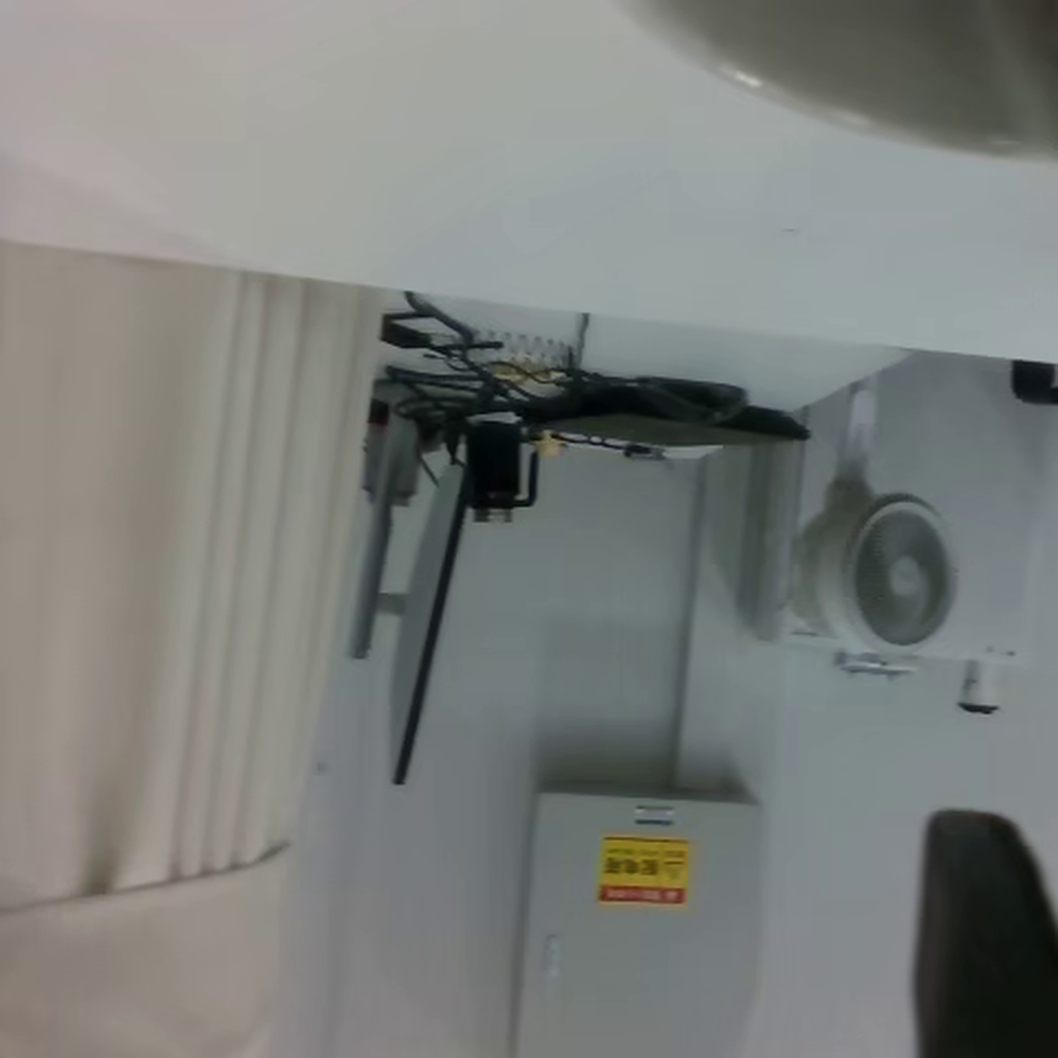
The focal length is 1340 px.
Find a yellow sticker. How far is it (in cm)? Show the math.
Pixel: (642, 867)
Endpoints: (598, 870), (688, 870)
Size in pixels = 688 - 598 = 90 px
Real size: about 16.1 cm
Distance from the camera = focal length * real size / size in pixels = 1340 * 16.1 / 90 = 239.7 cm
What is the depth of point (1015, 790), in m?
2.544
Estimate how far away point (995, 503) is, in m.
2.524
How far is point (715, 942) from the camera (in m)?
2.374
